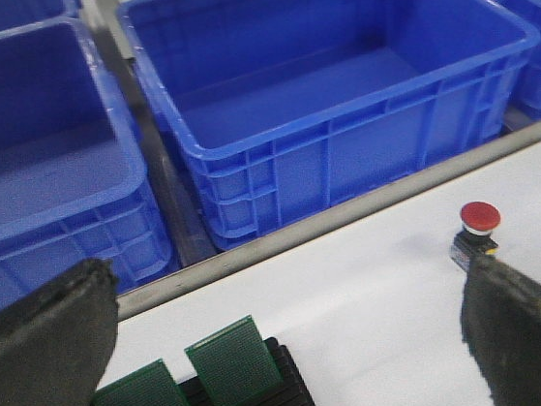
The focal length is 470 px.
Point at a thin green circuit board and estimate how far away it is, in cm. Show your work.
Position in the image: (232, 362)
Endpoints: (202, 382), (266, 349)
Apparent size = √((266 - 202)² + (382 - 349)²) = 72 px
Real size ≈ 5.8 cm
Depth = focal length · real size / apparent size = 470 · 5.8 / 72 = 37.9 cm
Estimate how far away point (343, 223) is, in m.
0.591
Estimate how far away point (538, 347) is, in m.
0.077
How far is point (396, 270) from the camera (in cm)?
53.2
